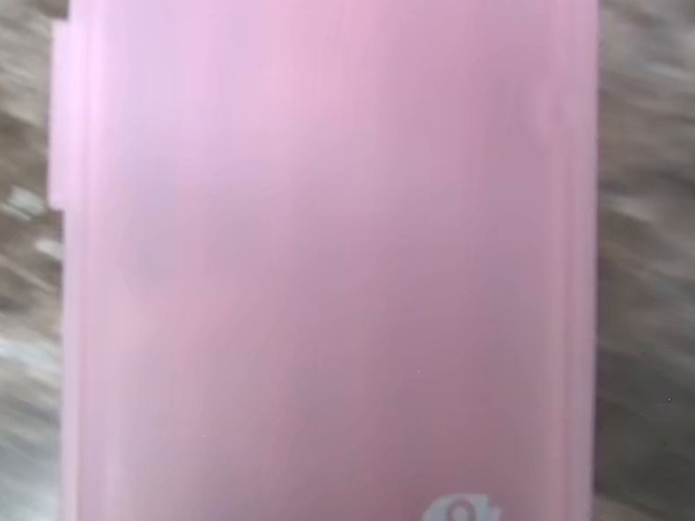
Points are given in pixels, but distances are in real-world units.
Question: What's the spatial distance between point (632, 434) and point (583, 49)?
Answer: 0.060 meters.

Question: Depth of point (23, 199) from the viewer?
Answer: 0.105 meters.

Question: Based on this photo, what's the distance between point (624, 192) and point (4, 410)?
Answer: 0.114 meters.

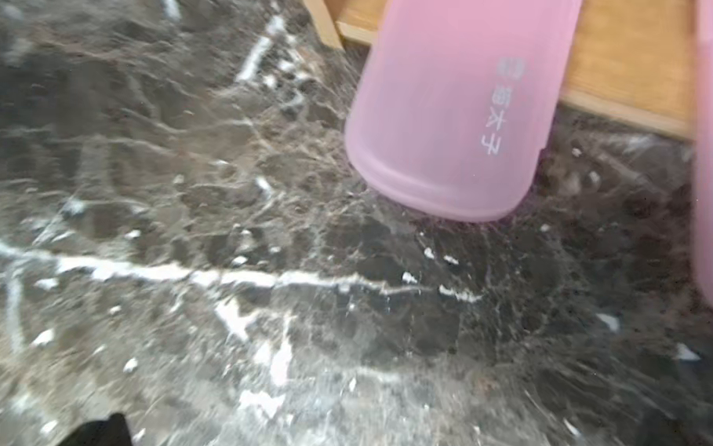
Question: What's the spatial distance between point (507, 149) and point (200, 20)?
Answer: 0.182 meters.

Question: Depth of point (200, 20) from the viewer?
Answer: 0.275 meters.

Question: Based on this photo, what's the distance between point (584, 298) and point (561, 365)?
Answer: 0.026 meters.

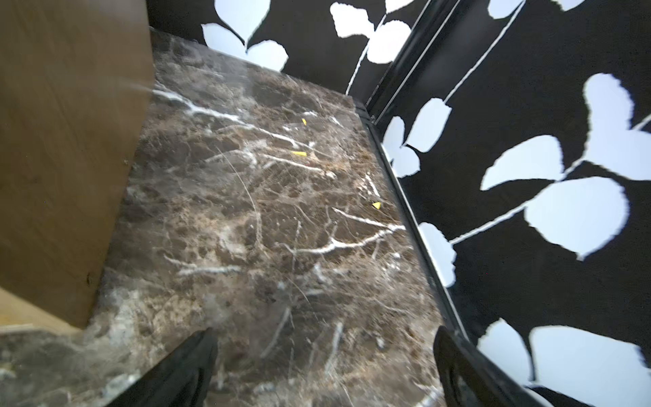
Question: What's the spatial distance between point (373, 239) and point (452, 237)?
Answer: 0.157 meters.

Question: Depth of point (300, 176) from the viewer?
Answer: 0.301 meters.

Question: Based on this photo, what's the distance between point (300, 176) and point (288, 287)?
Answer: 0.137 meters.

